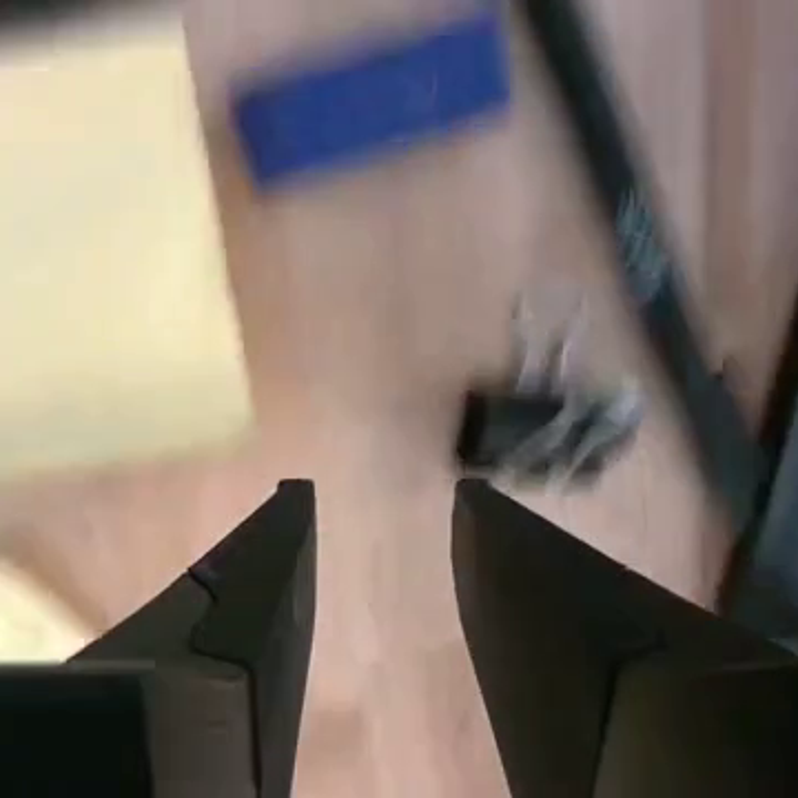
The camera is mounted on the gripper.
Check whether the end effector's approach axis comes within 3 cm of the blue eraser located at (366,100).
no
How far in the gripper's pointing direction does the blue eraser located at (366,100) lie beyond the fingertips? [centimetres] A rough figure will do. Leave out the unit.
4
Along the gripper's pointing direction, would the binder clip located at (544,433) lie beyond a 3 cm advance?
yes
Sideways, where's the binder clip located at (544,433) compared to the fingertips? [centimetres] A rough figure will do. Leave out the unit. Use signs: + is right.
4
